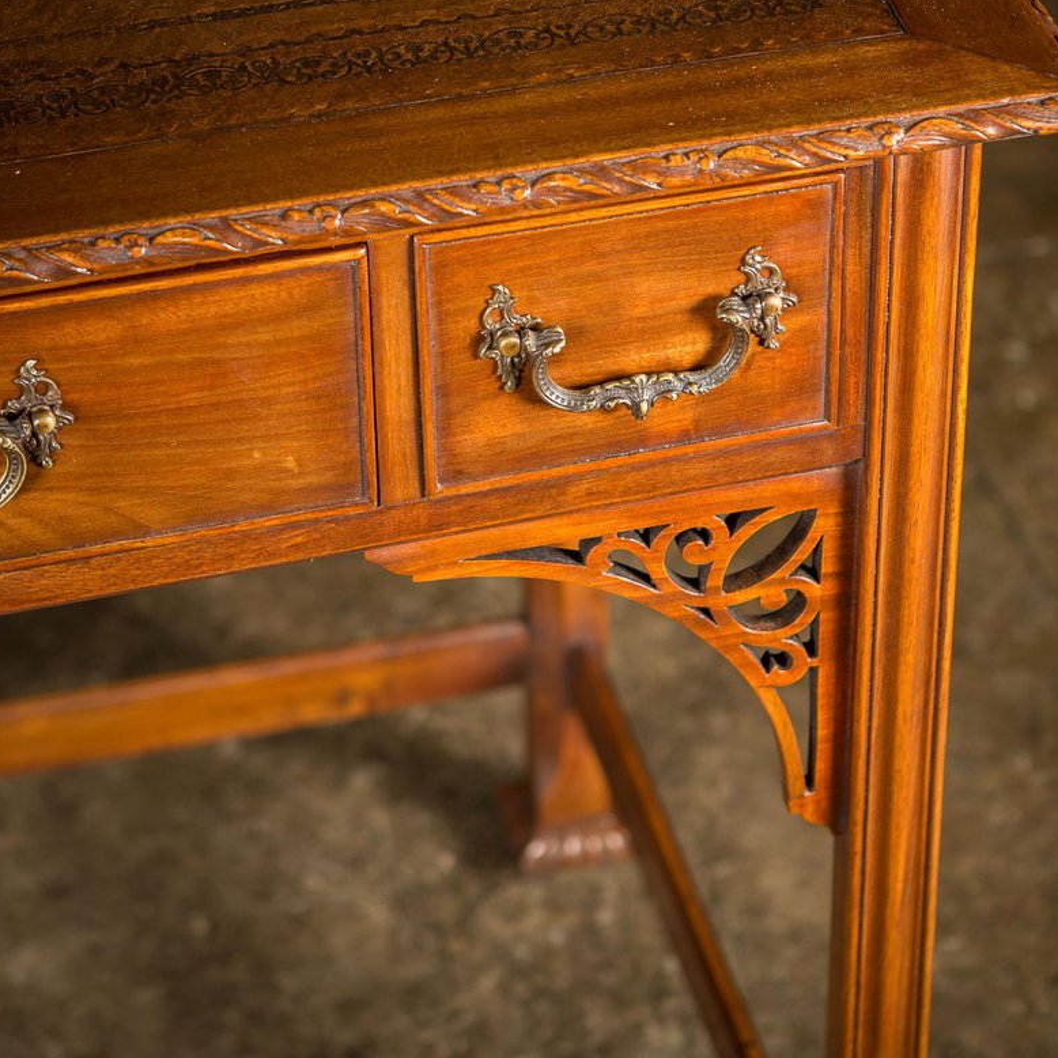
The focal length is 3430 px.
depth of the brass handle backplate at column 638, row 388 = 1.33 metres.
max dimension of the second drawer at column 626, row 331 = 0.16 metres.
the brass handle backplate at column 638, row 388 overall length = 0.12 metres.
